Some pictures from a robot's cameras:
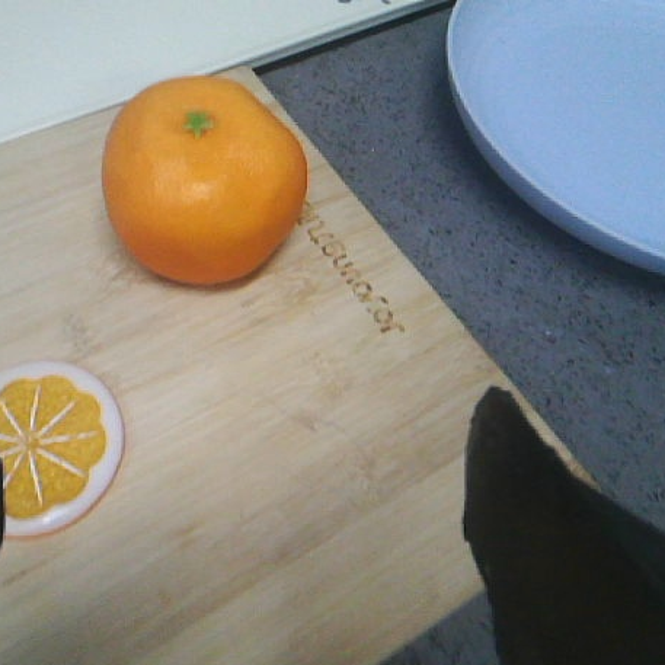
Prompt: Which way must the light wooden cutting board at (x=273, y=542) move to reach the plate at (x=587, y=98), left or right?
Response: Right

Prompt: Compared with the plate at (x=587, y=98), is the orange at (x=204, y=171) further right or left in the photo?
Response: Left

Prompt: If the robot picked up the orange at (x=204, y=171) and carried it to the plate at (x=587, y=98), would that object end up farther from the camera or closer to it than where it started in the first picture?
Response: Farther

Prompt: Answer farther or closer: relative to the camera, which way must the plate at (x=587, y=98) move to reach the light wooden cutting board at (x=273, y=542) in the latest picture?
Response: Closer

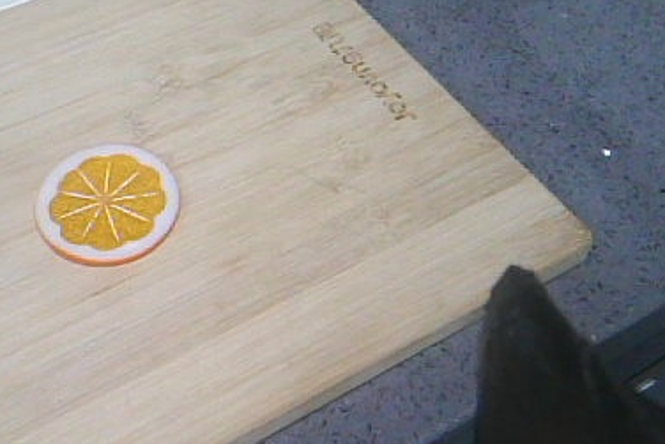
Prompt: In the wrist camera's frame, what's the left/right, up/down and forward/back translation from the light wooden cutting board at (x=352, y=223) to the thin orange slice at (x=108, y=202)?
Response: Left: 3.8 in, up: 0.3 in and forward: 0.1 in

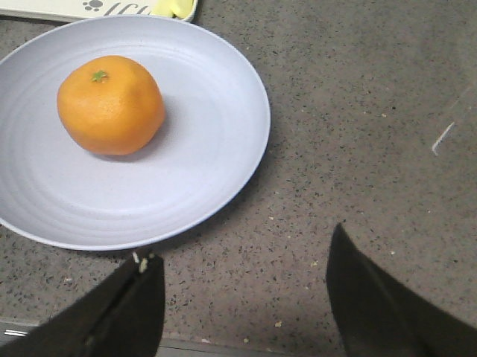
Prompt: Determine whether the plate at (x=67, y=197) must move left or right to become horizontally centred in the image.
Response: Right

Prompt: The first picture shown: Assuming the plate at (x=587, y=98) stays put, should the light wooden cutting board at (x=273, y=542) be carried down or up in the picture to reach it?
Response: Up

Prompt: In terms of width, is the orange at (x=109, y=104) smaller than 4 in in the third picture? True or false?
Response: True

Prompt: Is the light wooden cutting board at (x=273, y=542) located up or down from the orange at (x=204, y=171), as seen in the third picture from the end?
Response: Down

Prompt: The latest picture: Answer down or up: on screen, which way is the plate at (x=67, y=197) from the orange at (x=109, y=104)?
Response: Down

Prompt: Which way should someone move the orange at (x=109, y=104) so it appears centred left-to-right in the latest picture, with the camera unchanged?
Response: Right

